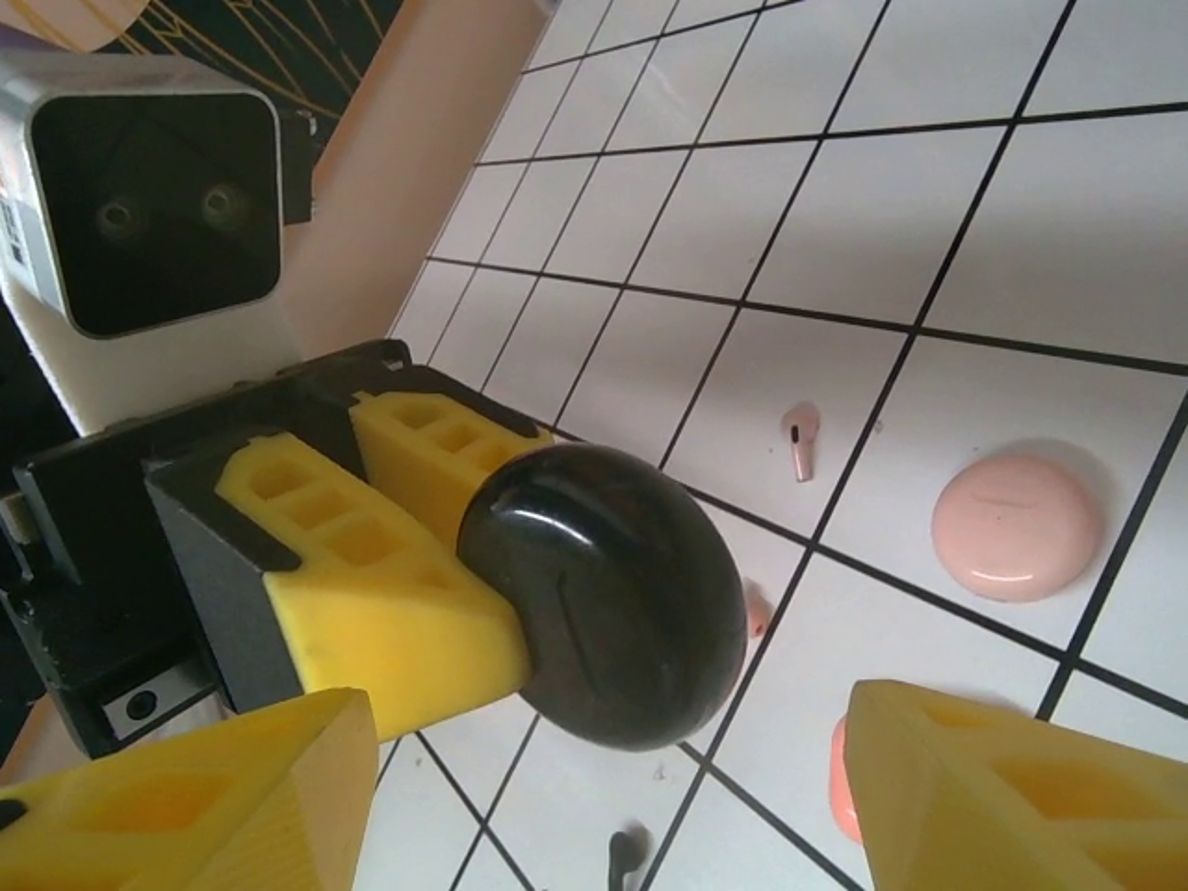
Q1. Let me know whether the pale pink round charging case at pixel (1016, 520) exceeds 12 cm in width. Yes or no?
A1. no

